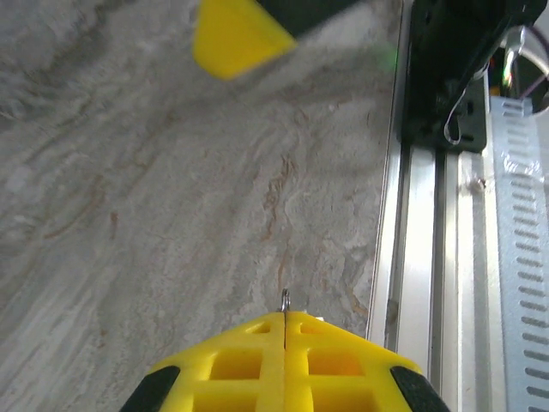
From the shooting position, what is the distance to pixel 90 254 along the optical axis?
0.793 feet

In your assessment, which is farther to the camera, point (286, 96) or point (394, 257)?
point (286, 96)

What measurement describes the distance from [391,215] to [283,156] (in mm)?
99

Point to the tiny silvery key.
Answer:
(285, 299)

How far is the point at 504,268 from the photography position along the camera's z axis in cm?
24.6

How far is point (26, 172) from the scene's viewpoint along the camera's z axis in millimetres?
268

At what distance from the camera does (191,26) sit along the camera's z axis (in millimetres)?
346

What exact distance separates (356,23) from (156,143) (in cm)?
24.4

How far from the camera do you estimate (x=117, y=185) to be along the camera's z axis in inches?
10.45

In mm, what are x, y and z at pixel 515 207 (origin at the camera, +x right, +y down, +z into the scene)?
(190, 1, 267)

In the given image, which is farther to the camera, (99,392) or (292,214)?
(292,214)

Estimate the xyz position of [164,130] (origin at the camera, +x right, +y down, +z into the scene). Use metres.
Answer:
(-0.099, -0.066, 0.290)

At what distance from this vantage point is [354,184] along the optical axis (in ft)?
0.890

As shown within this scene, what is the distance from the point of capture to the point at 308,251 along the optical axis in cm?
24.7

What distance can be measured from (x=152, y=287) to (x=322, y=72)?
24.3 cm

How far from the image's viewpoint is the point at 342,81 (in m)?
0.319

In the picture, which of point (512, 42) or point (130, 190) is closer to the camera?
point (130, 190)

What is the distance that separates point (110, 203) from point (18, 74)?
0.574 ft
